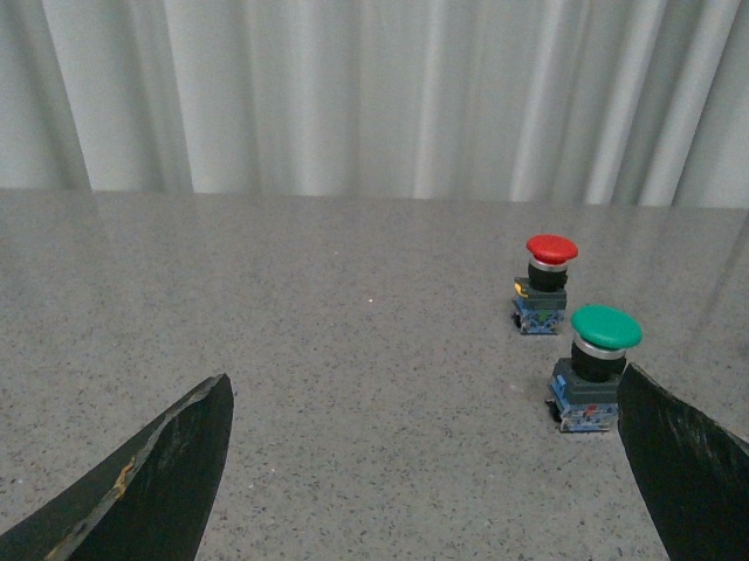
Does the green-capped button at column 595, row 368 lie closer than 29 cm to the tips of the claw? True or false?
Answer:
true
How distant is the red-capped button at column 545, row 284 from the gripper fingertips?
Answer:
29.2 cm
